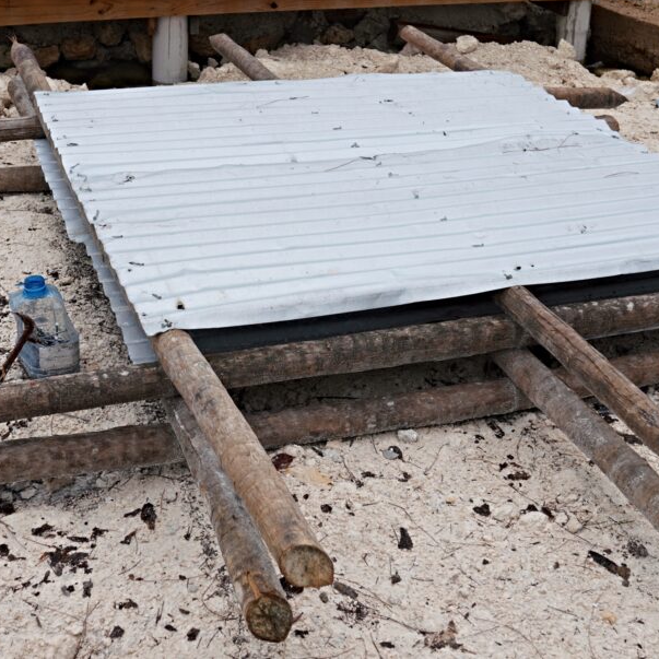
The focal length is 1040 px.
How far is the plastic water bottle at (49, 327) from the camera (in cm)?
320.5
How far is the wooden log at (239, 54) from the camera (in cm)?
538.3
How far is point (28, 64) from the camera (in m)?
4.89
